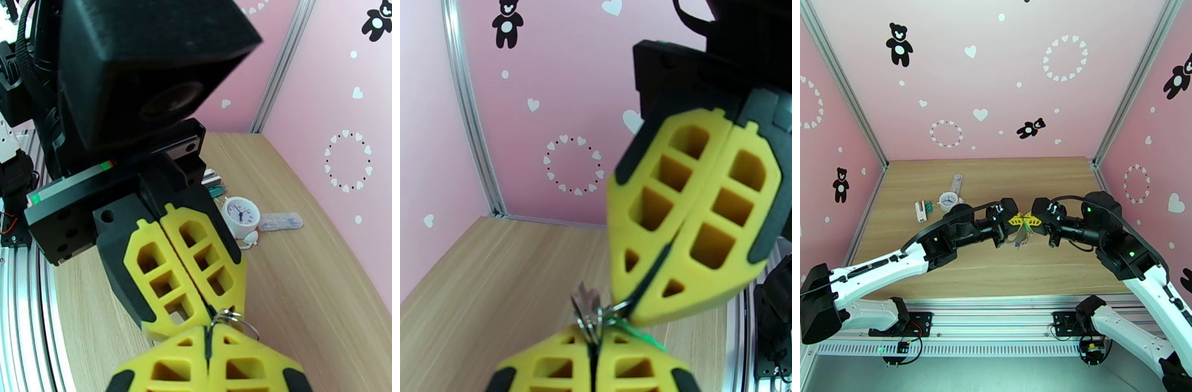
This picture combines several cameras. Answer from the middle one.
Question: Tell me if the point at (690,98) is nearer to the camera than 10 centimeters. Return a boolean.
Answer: true

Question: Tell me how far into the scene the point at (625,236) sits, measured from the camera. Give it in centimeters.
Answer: approx. 7.0 centimeters

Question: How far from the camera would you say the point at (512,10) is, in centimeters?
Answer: approx. 53.3 centimeters

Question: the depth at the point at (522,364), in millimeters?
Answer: approx. 61 millimeters

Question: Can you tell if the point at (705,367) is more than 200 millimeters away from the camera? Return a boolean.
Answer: true

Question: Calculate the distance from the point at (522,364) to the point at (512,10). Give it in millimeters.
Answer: approx. 726 millimeters

